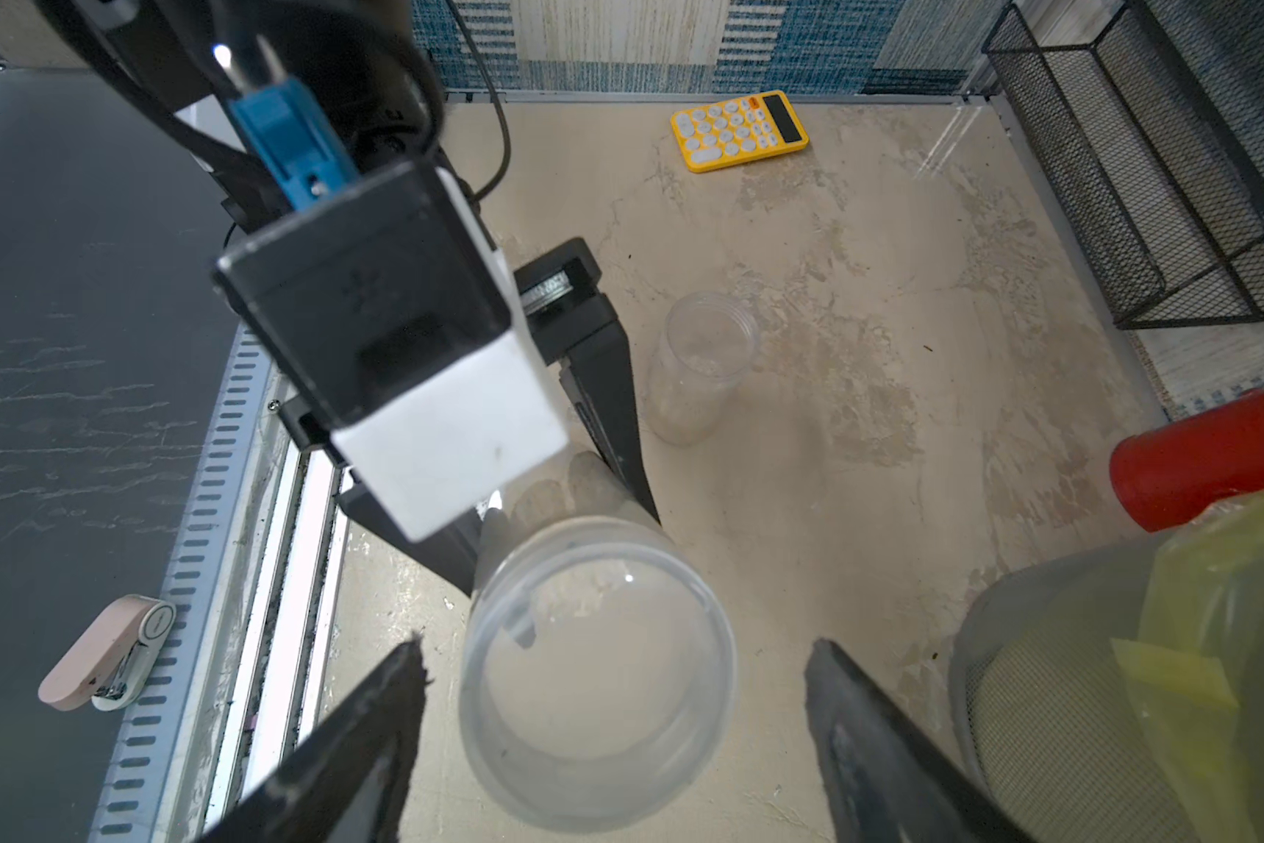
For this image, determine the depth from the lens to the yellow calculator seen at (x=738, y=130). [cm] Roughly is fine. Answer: Roughly 56 centimetres from the viewpoint.
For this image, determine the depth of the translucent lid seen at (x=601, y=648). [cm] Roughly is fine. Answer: Roughly 9 centimetres from the viewpoint.
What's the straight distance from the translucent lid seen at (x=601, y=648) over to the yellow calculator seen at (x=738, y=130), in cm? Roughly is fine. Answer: Best guess: 59 centimetres.
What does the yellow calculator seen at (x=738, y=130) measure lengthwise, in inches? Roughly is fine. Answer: close to 5 inches
